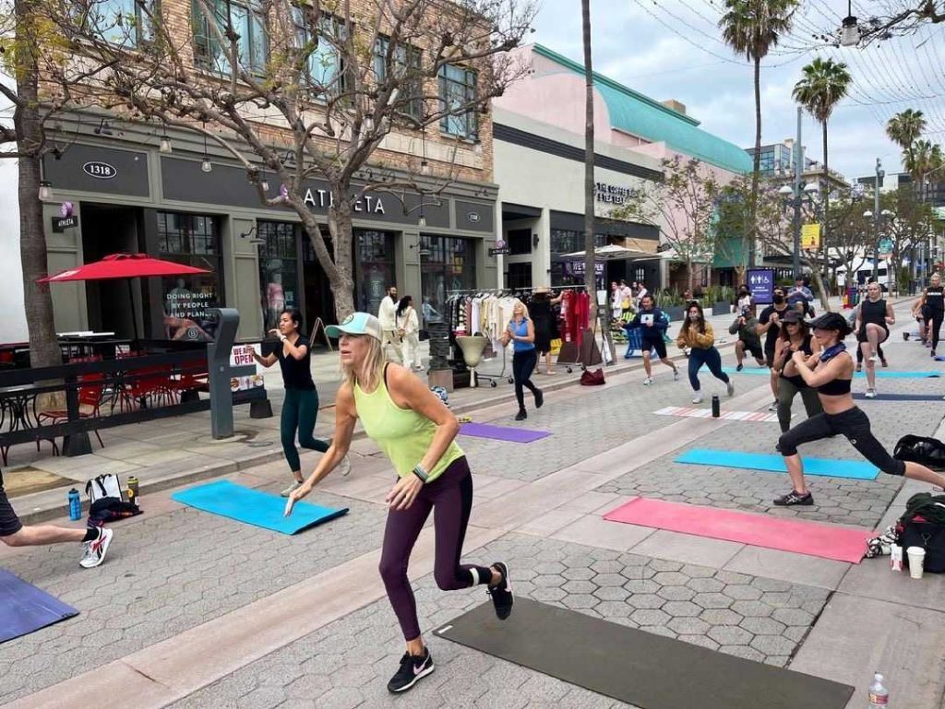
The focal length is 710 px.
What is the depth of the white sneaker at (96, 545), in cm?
537.1
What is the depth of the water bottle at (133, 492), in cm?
671.9
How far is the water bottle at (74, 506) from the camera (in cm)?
650.8
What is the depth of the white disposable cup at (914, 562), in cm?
439.1
